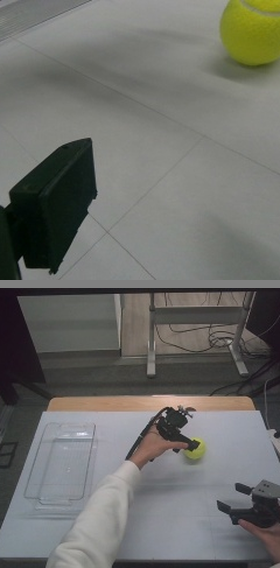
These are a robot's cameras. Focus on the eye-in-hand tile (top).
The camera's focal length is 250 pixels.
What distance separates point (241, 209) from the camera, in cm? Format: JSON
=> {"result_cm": 14.0}
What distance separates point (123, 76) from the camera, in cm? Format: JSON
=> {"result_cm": 26.3}
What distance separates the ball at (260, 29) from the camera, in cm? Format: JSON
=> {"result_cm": 18.8}
